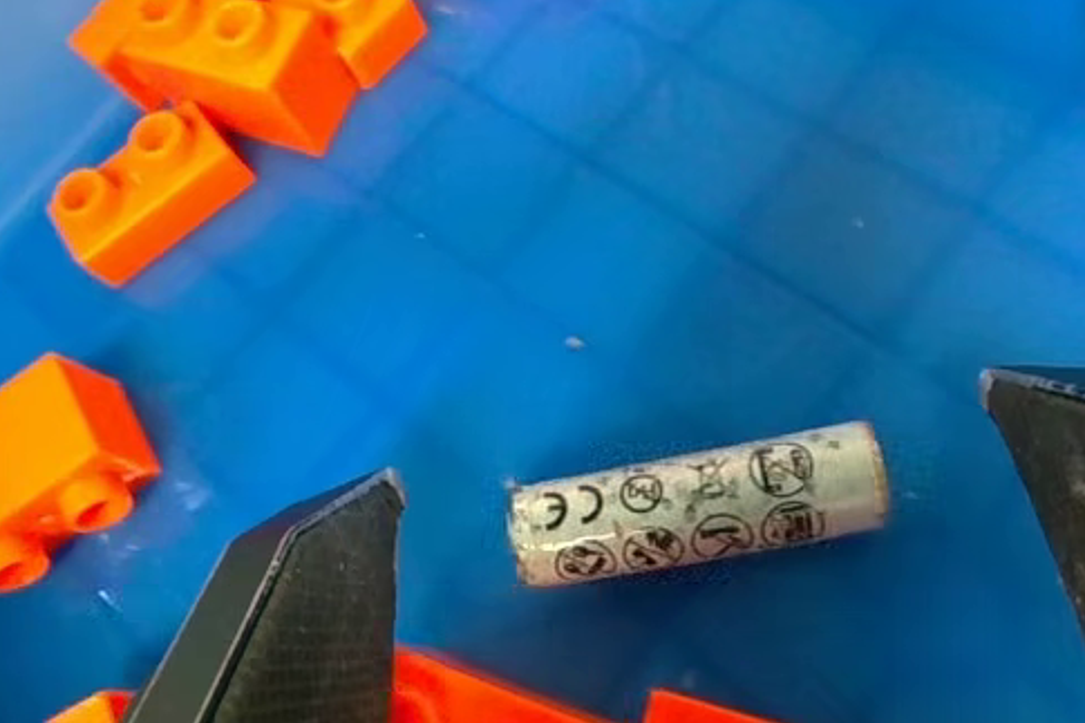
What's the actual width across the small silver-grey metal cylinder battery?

0.014 m

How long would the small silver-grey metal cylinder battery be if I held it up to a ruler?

0.049 m

